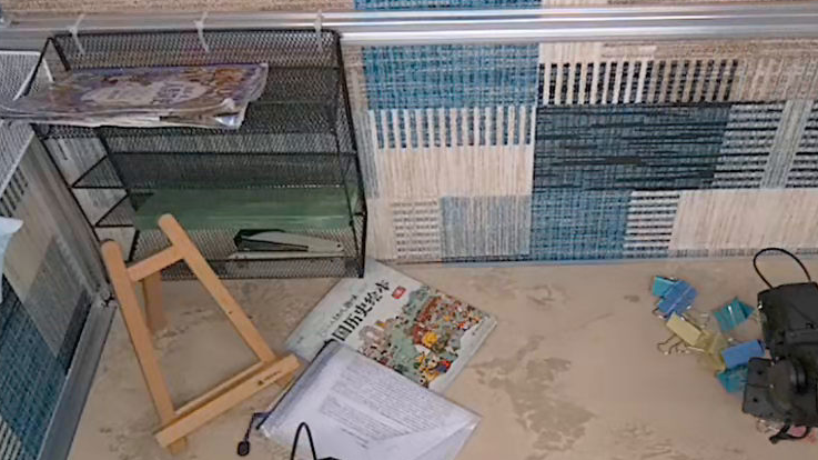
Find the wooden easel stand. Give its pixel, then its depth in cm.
(273, 370), 105.0 cm
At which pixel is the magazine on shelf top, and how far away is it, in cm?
(220, 95), 88.3 cm
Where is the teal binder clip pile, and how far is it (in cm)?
(735, 311), 110.6 cm
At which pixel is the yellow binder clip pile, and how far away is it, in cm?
(684, 336), 113.3 cm
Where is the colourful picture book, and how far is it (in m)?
(427, 332), 1.139 m
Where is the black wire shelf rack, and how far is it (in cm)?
(285, 179), 113.9 cm
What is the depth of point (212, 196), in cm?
112.0
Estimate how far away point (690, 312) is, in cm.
116.2
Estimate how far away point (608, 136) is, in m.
1.104
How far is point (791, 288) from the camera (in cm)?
82.7
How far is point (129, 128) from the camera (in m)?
0.817
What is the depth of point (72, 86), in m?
0.925
